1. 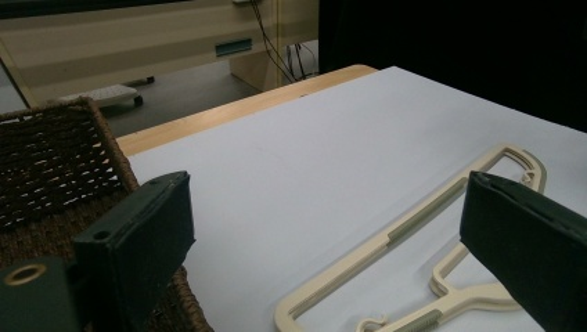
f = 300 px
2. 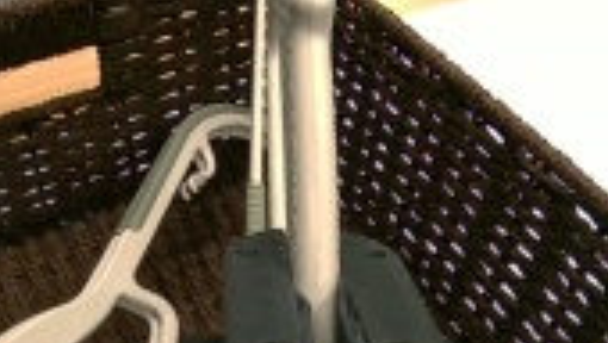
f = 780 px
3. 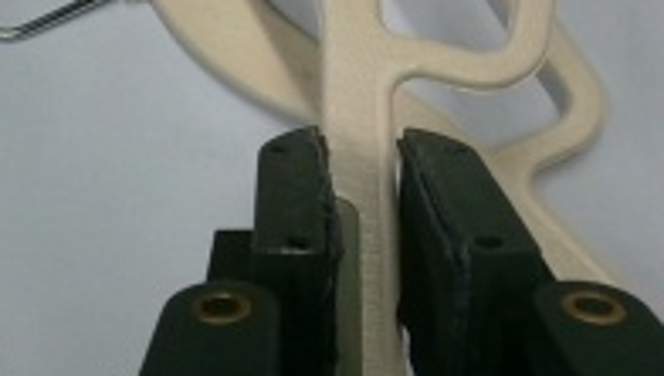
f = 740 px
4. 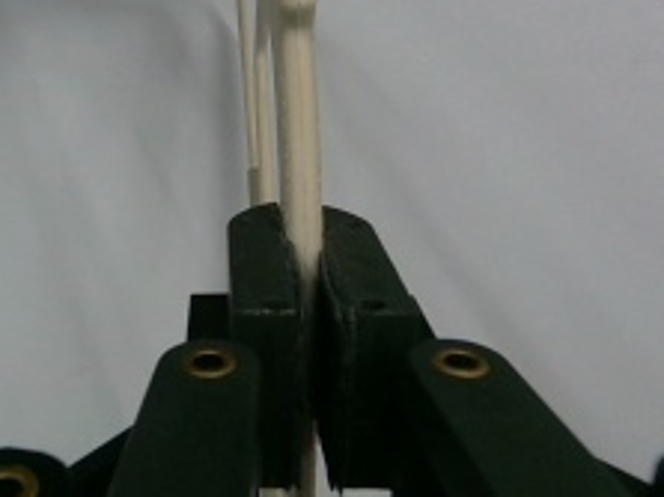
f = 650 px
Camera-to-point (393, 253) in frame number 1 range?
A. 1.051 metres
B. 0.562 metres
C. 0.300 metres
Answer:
C.
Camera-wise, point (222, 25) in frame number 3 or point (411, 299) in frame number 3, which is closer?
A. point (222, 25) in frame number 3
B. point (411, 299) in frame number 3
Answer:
B.
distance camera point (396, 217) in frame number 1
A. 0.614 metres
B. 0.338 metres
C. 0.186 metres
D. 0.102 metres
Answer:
B.
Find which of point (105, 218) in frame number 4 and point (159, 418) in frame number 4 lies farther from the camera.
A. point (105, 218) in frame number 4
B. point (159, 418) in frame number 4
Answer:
A.
